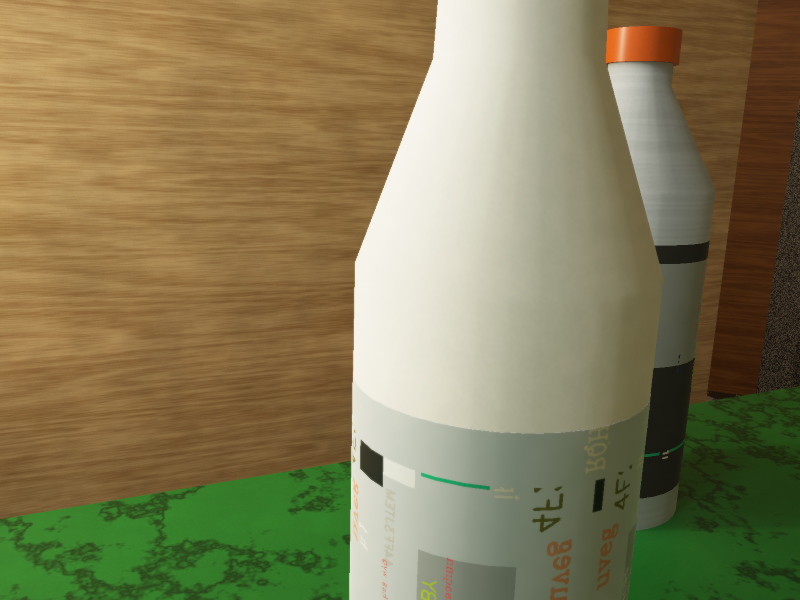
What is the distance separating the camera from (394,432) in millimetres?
132

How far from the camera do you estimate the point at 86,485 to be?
2.064 feet

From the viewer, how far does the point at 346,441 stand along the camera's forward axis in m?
0.725

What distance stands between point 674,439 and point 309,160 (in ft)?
1.415

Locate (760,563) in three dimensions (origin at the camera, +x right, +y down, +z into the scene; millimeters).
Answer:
(144, 105, 292)

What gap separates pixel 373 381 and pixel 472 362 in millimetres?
23

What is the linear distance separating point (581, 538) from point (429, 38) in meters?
0.609

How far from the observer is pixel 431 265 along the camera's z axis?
0.122 metres

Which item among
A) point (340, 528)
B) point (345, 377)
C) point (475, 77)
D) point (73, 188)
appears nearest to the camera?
point (475, 77)

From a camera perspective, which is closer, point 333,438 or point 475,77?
point 475,77

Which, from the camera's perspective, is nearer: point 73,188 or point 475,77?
point 475,77

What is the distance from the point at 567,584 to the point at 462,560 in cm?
2.0

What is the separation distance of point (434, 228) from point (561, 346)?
29 millimetres

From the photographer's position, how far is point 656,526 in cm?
31.7

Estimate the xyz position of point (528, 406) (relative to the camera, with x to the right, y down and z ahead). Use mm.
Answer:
(21, 18, 121)

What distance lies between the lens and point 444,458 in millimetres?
126

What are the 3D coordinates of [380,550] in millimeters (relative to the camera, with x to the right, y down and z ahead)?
(-4, 48, 139)

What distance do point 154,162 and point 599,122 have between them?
532 mm

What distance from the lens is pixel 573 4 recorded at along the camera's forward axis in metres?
0.122

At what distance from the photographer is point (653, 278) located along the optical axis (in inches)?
5.09

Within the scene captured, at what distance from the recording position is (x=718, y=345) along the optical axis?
96.29 inches

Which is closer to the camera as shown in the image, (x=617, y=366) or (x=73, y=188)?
(x=617, y=366)

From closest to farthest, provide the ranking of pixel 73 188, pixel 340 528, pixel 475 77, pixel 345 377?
pixel 475 77 < pixel 340 528 < pixel 73 188 < pixel 345 377
